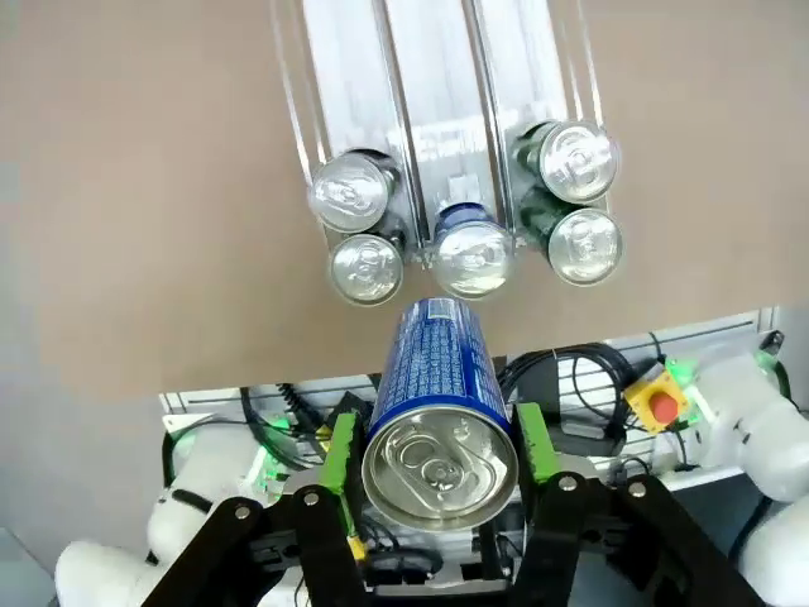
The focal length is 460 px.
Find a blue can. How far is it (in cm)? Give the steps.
Pixel: (439, 462)
Edge pixels: (373, 414), (506, 414)
Size in pixels = 506 - 373 = 133 px
Actual size ≈ 4.1 cm
Depth = focal length × actual size / size in pixels = 460 × 4.1 / 133 = 14.2 cm
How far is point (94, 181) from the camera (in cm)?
42.6
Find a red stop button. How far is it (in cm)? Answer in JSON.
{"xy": [661, 401], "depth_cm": 53.3}
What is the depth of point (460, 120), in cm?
37.5
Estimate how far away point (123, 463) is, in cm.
165.2
